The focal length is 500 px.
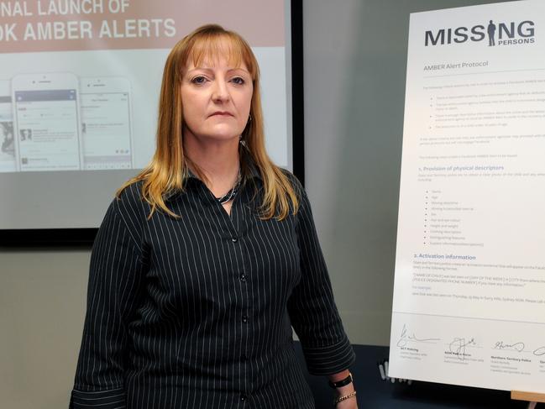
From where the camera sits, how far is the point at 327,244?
71.6 inches

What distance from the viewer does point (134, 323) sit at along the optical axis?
3.45 feet

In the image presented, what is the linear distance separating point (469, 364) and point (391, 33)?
3.60ft

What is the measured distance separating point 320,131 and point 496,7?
68 centimetres

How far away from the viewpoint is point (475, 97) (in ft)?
4.24

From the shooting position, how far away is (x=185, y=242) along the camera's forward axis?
1.01 meters

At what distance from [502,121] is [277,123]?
29.6 inches

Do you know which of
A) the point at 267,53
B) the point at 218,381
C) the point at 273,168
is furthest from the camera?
the point at 267,53

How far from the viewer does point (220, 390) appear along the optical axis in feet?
3.30

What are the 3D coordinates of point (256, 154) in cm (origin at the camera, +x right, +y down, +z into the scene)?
(-4, -12, 117)

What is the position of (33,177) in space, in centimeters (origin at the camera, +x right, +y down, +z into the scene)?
(-87, -10, 181)

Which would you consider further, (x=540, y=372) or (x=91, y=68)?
(x=91, y=68)

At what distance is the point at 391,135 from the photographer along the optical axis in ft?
5.74

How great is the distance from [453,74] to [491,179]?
30 cm

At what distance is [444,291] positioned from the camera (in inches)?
49.9

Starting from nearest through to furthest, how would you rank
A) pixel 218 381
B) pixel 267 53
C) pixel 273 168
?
pixel 218 381 → pixel 273 168 → pixel 267 53

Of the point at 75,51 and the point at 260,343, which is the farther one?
the point at 75,51

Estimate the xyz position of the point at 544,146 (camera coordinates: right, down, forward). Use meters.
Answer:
(0.66, -0.14, 1.21)

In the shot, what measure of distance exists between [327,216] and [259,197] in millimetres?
729

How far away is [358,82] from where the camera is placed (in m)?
1.74

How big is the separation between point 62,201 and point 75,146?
0.68 ft

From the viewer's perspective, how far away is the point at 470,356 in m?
1.23

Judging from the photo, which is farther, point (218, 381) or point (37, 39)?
point (37, 39)
